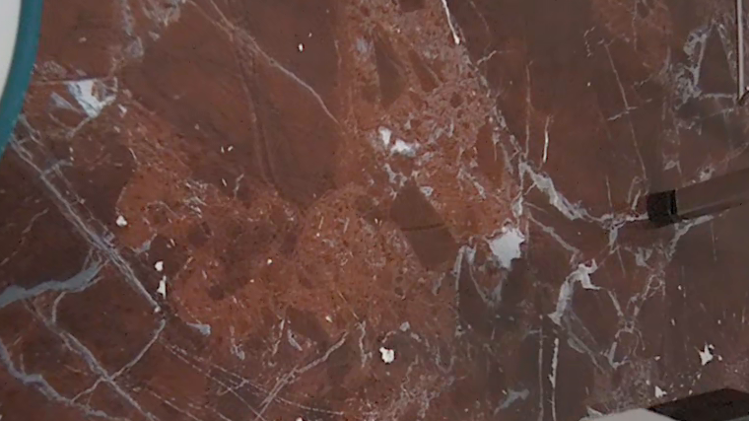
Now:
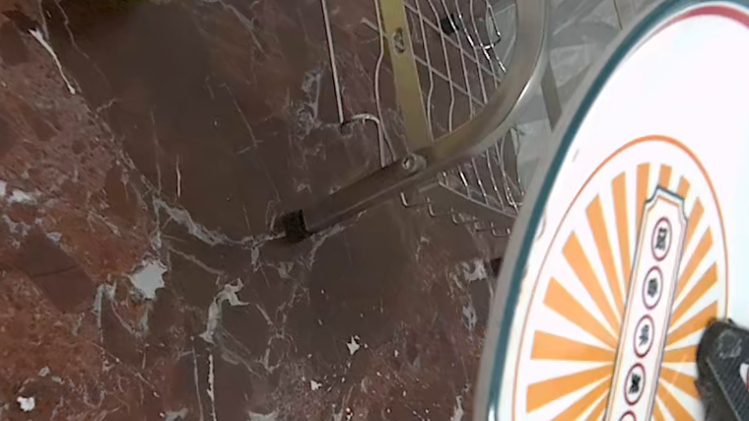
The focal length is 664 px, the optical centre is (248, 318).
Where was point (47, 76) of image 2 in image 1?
[436, 24]
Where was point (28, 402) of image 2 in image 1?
[388, 354]
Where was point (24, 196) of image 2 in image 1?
[404, 147]
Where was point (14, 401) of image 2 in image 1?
[377, 351]
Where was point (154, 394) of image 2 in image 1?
[499, 369]
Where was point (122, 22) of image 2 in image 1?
out of view
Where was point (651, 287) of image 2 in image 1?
out of view
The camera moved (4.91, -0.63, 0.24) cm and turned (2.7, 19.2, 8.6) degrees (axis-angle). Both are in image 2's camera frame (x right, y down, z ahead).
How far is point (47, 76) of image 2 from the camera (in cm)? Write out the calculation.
In image 1: (436, 24)
Lens distortion: small, but non-square pixels can throw off triangulation
Depth ≈ 26.7 cm
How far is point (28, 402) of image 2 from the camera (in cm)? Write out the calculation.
In image 1: (388, 354)
Lens distortion: small
With the camera's turn undone = (388, 354) rotated by (-2.7, -19.2, -8.6) degrees = (170, 380)
Parallax in x = 170 − 28 = 142 px
Pixels from centre = 170 − 248 = -78 px
Depth = (focal length × move right − pixels from centre × move ahead) / parallax = (664 × 4.91 − (-78) × 0.24) / 142 = (3260.24 − (-18.72)) / 142 = 3278.96 / 142 = 23.1 cm
